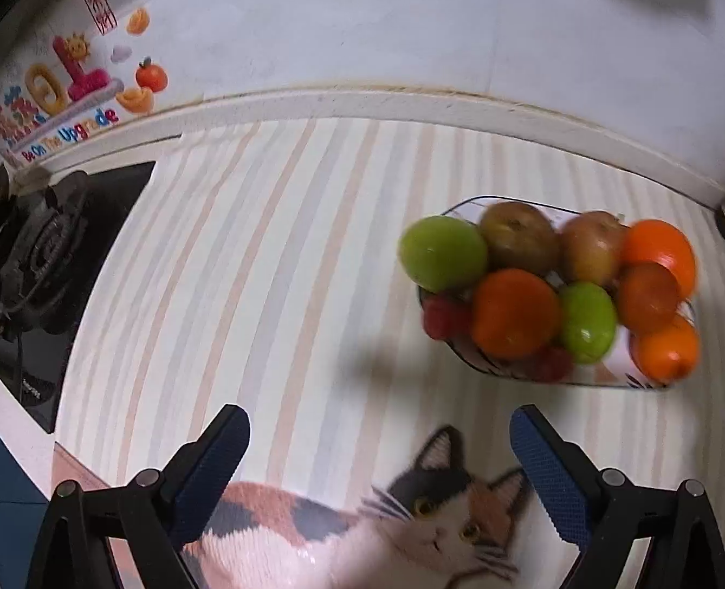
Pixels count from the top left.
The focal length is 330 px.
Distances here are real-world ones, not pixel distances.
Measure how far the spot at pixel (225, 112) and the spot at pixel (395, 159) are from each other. Roughly 0.253 m in a straight line.
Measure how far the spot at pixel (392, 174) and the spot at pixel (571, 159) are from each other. Roughly 0.223 m in a straight line.
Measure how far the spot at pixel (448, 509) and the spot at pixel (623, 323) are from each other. Roughly 0.185 m in a straight line.
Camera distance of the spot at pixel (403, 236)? 0.210 m from the camera.
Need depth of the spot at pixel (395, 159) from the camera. 0.335 m or so.
